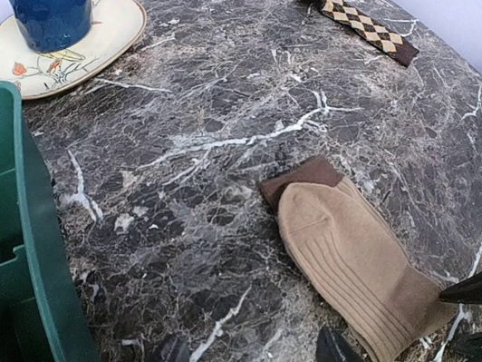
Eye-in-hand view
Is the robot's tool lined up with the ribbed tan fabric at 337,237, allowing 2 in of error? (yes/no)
No.
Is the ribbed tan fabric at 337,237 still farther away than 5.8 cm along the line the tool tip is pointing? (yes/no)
Yes.
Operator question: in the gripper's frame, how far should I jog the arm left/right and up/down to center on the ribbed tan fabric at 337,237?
2.5 in to the right; 1.6 in down.
